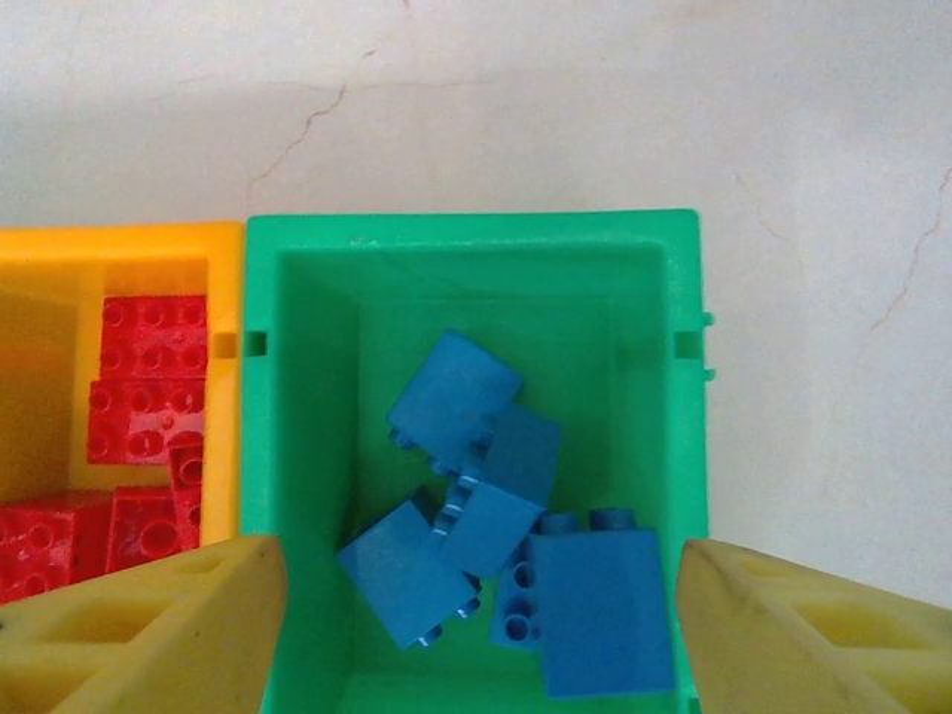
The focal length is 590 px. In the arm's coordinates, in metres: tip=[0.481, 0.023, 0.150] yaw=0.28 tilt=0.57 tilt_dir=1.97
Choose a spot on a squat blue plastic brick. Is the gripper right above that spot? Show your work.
Squat blue plastic brick: pixel (497, 499)
Going straight down, the gripper lands at: (498, 505)
Gap right in the picture ≈ 0.000 m
Gap up in the picture ≈ 0.002 m
Picture right, in the arm's axes = (cos(yaw), sin(yaw)) = (cos(0.28), sin(0.28)) = (0.961, 0.276)
Picture up, in the arm's axes = (-sin(yaw), cos(yaw)) = (-0.276, 0.961)
Move = gap right × picture right + gap up × picture up = 0.000 × (0.961, 0.276) + 0.002 × (-0.276, 0.961) = (-0.001, 0.002) m
Target = tip + move = (0.481, 0.023) + (-0.001, 0.002) = (0.480, 0.025) m
Length of the move = √((-0.001)² + 0.002²) = 0.002 m
Lined up (within 0.02 m)? 0.002 < 0.02, so yes
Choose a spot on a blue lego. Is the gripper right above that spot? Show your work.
Blue lego: pixel (391, 561)
Going straight down, the gripper lands at: (498, 505)
Gap right in the picture ≈ -0.036 m
Gap up in the picture ≈ -0.023 m
Picture right, in the arm's axes = (cos(yaw), sin(yaw)) = (cos(0.28), sin(0.28)) = (0.961, 0.276)
Picture up, in the arm's axes = (-sin(yaw), cos(yaw)) = (-0.276, 0.961)
Move = gap right × picture right + gap up × picture up = -0.036 × (0.961, 0.276) + (-0.023) × (-0.276, 0.961) = (-0.028, -0.032) m
Target = tip + move = (0.481, 0.023) + (-0.028, -0.032) = (0.453, -0.009) m
Length of the move = √((-0.028)² + (-0.032)²) = 0.043 m
Lined up (within 0.02 m)? 0.043 ≥ 0.02, so no
